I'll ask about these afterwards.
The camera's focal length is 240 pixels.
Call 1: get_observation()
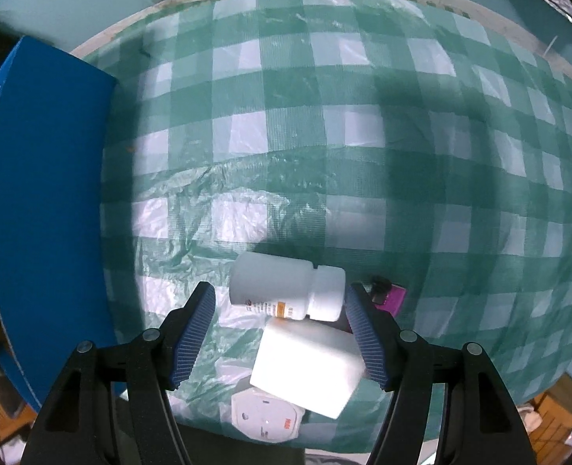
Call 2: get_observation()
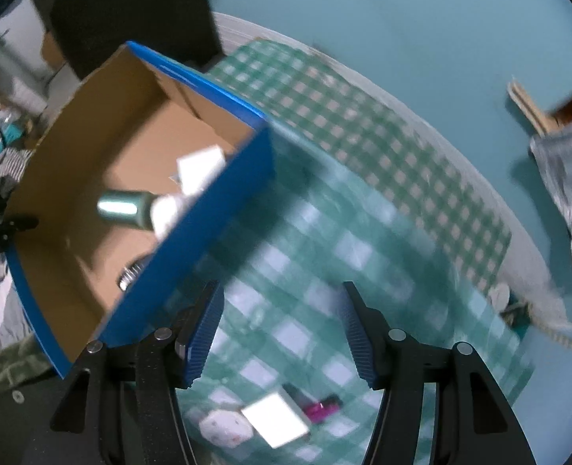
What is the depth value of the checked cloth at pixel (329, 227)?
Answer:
About 10.1 inches from the camera.
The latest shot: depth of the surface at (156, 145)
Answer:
The depth is 10.6 inches.
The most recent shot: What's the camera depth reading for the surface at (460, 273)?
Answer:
Close to 9.6 inches.
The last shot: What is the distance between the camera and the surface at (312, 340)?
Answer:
The surface at (312, 340) sits about 9.5 inches away.
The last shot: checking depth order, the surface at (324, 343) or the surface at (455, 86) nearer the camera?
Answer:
The surface at (324, 343), by the look of it.
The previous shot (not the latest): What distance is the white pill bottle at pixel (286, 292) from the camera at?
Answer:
Approximately 4.5 inches.
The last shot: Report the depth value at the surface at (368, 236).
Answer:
Maybe 10.0 inches.
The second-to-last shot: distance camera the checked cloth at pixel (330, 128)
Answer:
Looks like 5.2 inches.
